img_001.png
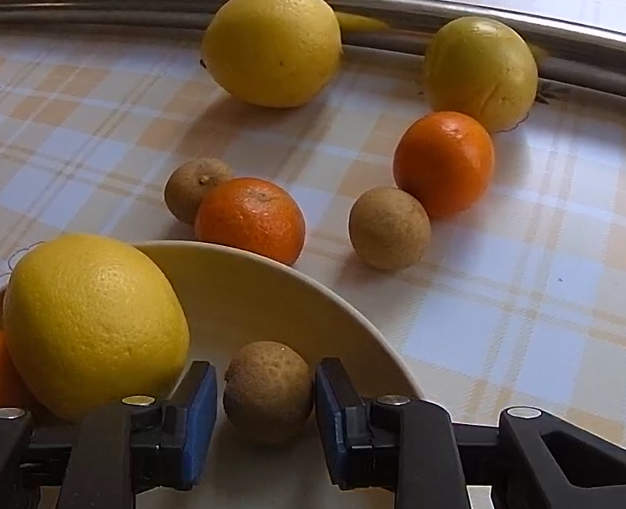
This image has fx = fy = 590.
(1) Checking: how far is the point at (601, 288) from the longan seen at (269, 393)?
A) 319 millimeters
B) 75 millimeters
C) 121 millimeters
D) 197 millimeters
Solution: C) 121 millimeters
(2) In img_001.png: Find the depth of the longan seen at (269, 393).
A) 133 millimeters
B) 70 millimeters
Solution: A) 133 millimeters
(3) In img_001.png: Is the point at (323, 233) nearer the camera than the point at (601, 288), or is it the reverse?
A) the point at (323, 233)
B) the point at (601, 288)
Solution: B) the point at (601, 288)
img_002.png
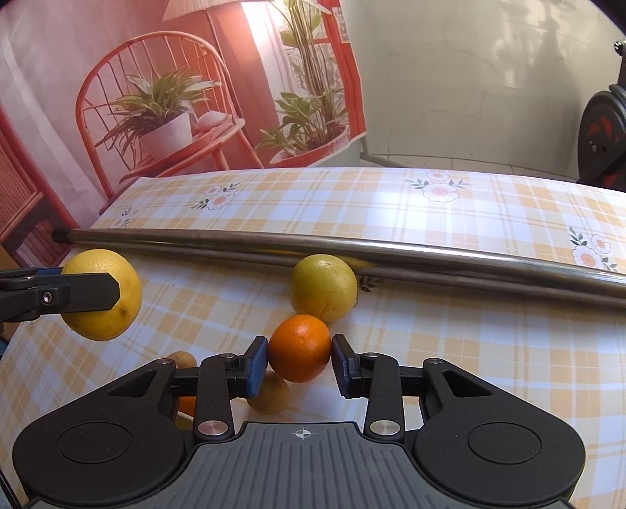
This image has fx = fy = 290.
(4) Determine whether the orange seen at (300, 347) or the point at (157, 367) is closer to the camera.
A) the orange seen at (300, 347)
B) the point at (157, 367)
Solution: B) the point at (157, 367)
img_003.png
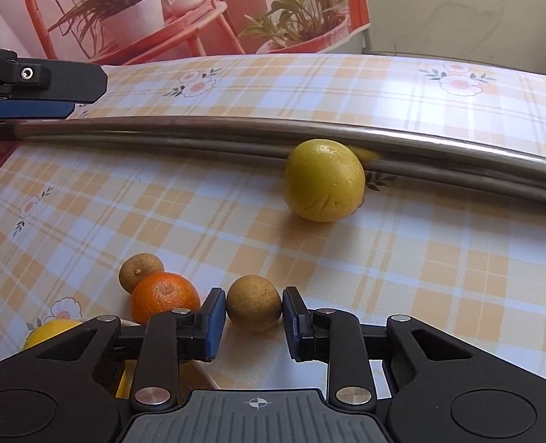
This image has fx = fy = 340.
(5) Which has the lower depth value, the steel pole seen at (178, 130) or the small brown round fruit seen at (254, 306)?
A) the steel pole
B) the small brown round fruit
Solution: B) the small brown round fruit
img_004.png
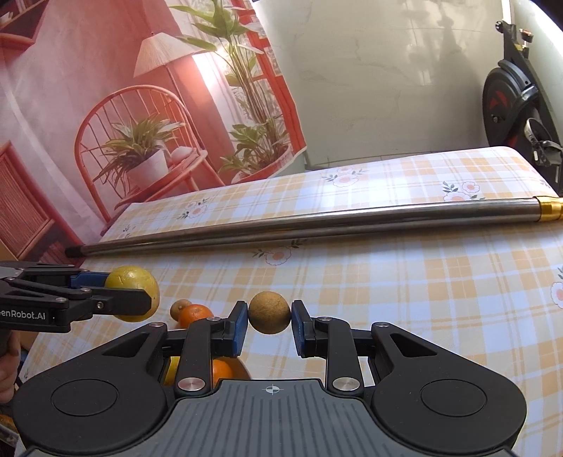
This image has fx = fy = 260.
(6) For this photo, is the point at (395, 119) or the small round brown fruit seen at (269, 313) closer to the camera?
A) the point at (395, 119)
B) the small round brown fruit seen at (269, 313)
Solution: B) the small round brown fruit seen at (269, 313)
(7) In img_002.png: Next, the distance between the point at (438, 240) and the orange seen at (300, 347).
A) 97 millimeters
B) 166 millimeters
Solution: B) 166 millimeters
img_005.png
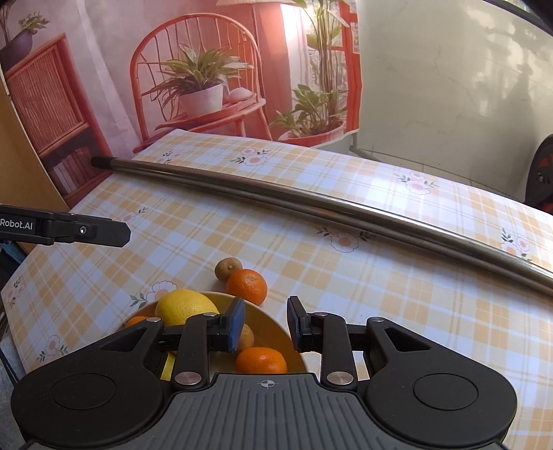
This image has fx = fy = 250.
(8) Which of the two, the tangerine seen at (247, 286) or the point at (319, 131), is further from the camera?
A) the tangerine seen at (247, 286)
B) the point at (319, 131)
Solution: B) the point at (319, 131)
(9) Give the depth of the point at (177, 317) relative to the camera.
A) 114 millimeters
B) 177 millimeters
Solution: B) 177 millimeters
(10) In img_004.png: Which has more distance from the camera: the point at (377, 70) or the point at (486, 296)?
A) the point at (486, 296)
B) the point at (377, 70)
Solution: B) the point at (377, 70)
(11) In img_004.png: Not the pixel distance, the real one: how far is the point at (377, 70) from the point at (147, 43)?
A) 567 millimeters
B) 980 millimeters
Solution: B) 980 millimeters
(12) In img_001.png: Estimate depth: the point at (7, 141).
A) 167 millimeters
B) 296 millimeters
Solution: B) 296 millimeters
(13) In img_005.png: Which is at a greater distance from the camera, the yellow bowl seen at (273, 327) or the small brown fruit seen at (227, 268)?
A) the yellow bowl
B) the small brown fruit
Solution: B) the small brown fruit
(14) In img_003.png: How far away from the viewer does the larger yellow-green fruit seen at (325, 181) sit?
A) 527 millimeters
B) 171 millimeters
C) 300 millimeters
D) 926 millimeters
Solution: B) 171 millimeters
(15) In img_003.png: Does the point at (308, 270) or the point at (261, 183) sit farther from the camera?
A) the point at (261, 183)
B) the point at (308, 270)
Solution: A) the point at (261, 183)
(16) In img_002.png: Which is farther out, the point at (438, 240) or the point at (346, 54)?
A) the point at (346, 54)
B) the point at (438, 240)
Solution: A) the point at (346, 54)
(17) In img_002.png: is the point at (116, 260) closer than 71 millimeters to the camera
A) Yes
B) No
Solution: B) No
